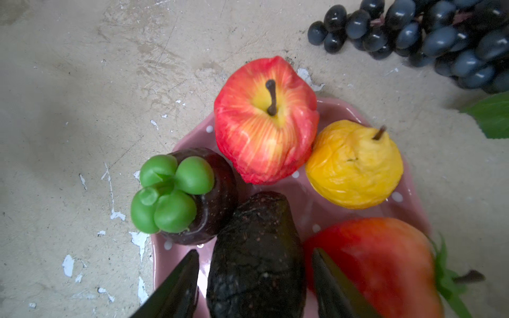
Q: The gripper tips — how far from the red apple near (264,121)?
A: My estimate: 2.7in.
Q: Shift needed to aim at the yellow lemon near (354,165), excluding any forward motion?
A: Shift 2.1in to the right and 1.7in up.
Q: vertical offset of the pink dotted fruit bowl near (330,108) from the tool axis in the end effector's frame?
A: Estimate: 2.3in up.
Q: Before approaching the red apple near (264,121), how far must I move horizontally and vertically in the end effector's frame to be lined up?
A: It's 0.2in to the right and 2.5in up in the gripper's frame.
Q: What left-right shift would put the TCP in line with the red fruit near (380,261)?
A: 2.5in to the right or so.
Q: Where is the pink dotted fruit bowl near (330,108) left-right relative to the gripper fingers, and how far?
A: Around 2.4in to the right.
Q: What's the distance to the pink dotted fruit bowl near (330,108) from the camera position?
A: The depth is 5.6in.
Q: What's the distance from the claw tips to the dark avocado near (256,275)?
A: 0.4in in a straight line.
